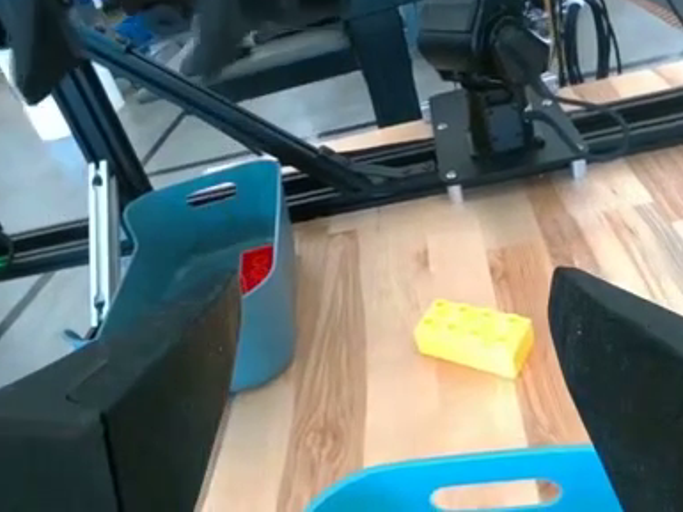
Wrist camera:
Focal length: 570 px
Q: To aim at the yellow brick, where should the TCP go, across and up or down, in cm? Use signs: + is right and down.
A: 6.9, 14.0
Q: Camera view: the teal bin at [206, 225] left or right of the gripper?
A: left
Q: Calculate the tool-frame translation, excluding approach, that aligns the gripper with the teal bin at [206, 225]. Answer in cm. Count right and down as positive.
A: -13.7, 15.4
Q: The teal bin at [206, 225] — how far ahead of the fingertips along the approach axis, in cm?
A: 38.6
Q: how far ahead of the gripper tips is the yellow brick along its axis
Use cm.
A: 19.0
